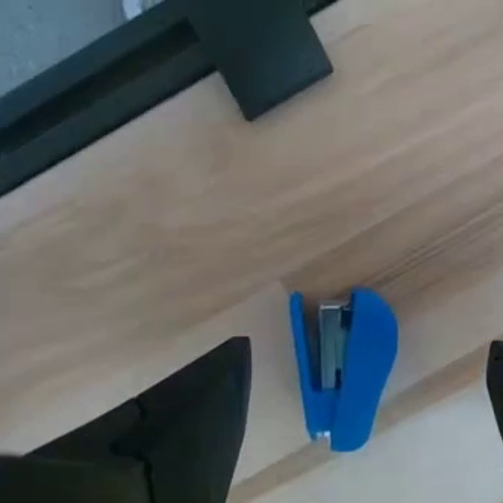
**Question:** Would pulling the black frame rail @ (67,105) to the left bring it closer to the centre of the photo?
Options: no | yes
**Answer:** no

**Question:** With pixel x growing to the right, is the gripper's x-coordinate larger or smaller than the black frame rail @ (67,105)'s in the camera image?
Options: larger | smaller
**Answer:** larger

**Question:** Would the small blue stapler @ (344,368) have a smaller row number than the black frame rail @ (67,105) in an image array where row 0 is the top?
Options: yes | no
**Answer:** no

